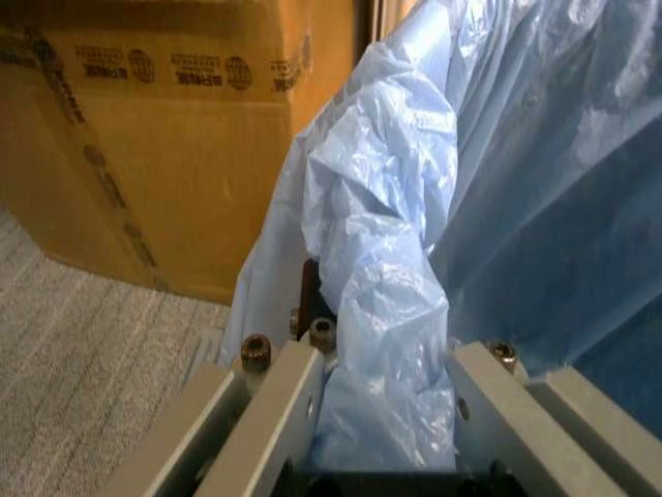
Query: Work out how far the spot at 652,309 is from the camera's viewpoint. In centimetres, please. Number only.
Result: 19.0
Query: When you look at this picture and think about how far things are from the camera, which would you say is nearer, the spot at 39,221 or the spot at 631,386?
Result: spot at 631,386
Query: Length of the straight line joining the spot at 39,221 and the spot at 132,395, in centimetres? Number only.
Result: 28.0
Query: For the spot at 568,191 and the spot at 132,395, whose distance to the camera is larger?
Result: spot at 132,395
